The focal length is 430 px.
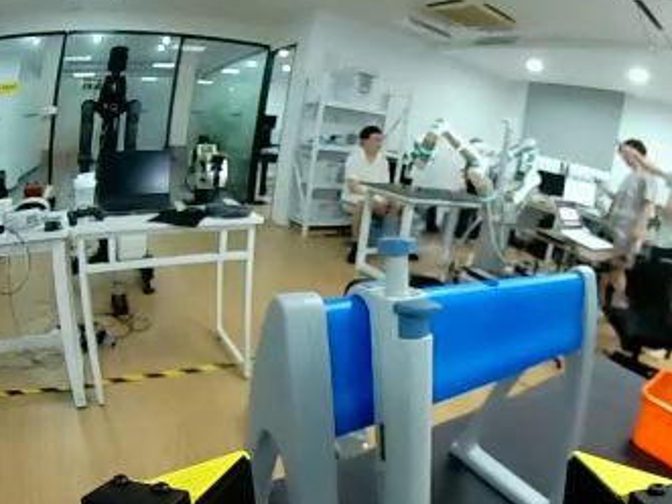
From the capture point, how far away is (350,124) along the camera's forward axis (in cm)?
484.3

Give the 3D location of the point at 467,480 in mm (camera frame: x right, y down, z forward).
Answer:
(145, 261, 427)

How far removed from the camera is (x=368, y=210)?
3577 mm

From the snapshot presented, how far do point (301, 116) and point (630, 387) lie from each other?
14.948 ft

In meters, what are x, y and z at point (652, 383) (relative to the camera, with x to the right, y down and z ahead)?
(0.473, 0.190, 0.499)

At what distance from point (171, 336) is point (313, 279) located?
54.59 inches

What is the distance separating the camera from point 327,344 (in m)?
0.195

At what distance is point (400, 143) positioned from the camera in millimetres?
5183

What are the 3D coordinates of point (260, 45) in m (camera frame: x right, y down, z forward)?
(-1.110, -2.825, 5.397)

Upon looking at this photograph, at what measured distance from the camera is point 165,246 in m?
3.594

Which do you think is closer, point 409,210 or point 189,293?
point 189,293

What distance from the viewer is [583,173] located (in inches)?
200.34

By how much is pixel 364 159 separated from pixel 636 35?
2.929 meters

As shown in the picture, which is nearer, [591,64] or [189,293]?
[189,293]

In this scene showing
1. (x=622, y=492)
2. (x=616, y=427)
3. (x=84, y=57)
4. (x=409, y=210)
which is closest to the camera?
(x=622, y=492)

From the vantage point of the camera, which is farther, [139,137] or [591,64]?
[139,137]

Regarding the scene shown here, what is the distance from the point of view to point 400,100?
5052 millimetres

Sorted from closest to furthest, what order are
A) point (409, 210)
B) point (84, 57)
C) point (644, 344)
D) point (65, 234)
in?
point (65, 234)
point (644, 344)
point (409, 210)
point (84, 57)

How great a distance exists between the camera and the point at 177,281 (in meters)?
3.030

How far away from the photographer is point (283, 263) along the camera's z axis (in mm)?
3673

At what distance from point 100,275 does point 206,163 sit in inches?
70.13

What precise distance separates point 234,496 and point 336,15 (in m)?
5.160

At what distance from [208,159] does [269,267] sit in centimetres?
182.0
